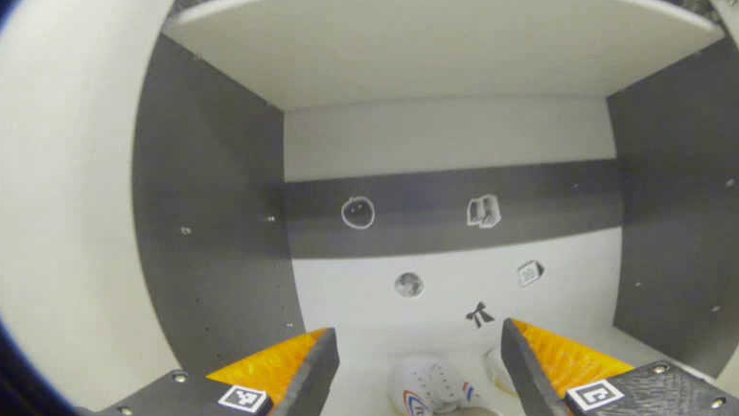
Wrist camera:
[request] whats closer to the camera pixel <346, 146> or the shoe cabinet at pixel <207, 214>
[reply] The shoe cabinet at pixel <207, 214>
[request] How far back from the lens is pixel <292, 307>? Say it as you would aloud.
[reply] Forty-one centimetres
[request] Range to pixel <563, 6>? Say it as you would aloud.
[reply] Sixteen centimetres
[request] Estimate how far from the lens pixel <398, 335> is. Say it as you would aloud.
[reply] Forty-two centimetres
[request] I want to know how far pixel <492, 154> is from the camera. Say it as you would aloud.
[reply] Thirty-eight centimetres
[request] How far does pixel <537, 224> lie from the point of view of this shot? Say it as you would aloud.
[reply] Thirty-eight centimetres
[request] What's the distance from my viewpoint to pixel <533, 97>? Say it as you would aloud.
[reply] Thirty-seven centimetres
